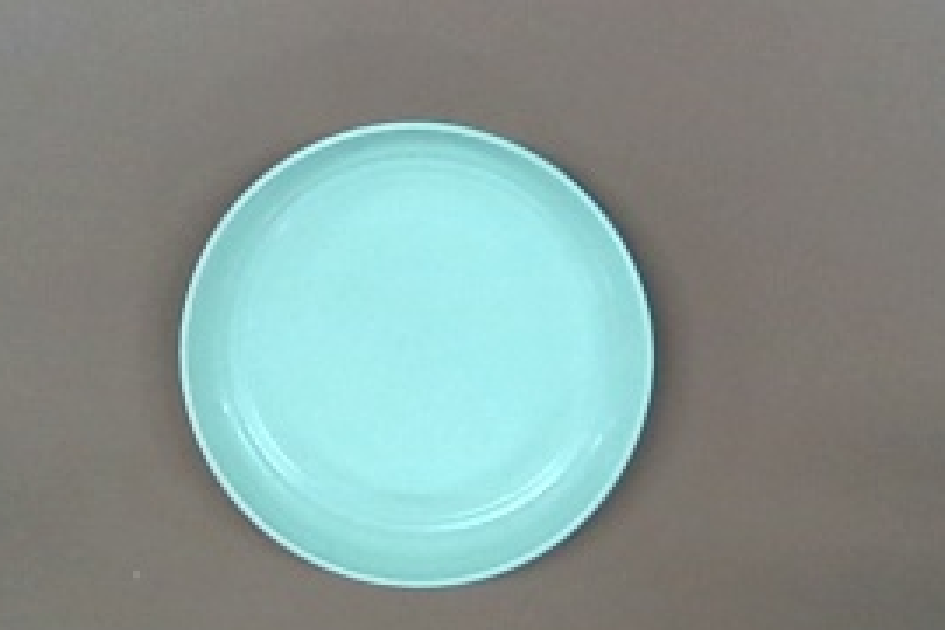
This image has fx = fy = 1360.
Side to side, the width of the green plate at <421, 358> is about 19.7 cm.
